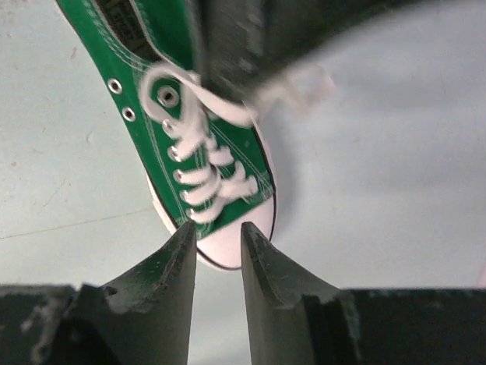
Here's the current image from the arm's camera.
How far does the hand have to reach forward to get level with the shoe at (194, 130) in cm?
Answer:
5.3 cm along the approach axis.
Does the ray from the fingers go within 3 cm of the shoe at (194, 130)? Yes or no?
Answer:
yes
How far away along the pointing direction is the white toe cap at (219, 246) from the gripper fingertips in cm?
Answer:
I'd say 4.4 cm.
